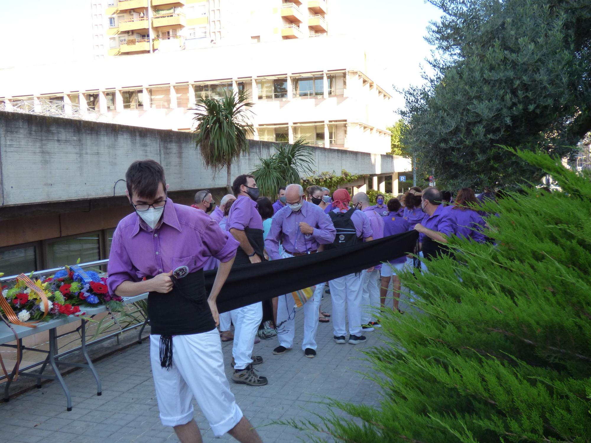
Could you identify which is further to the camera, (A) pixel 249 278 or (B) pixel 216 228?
(A) pixel 249 278

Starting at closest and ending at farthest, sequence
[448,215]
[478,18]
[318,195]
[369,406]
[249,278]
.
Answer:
[369,406] < [249,278] < [448,215] < [478,18] < [318,195]

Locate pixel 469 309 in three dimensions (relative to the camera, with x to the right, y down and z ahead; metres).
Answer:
(0.62, 0.31, 1.93)

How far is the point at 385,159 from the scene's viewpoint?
132ft

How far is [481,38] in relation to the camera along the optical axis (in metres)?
7.64

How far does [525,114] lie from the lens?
718 centimetres

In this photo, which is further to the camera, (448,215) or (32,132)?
(32,132)

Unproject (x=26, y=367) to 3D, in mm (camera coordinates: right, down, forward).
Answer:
(-2924, 1593, 5875)

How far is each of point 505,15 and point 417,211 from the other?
3252 millimetres

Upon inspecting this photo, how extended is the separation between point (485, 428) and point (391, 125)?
71286mm

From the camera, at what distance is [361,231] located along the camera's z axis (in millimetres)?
7699

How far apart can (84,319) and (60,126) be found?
5261mm

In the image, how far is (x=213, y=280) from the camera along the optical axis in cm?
496

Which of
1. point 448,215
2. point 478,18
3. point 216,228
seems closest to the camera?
point 216,228

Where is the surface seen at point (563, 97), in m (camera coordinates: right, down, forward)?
(3.33, -1.54, 6.69)

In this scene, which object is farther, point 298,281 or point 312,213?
point 312,213

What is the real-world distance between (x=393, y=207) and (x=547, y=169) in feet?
21.5

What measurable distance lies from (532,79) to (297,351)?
4667mm

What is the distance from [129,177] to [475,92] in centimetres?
544

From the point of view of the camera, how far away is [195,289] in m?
3.30

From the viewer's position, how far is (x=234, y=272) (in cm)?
516

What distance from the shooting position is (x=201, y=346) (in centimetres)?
326

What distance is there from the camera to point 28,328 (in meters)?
4.92
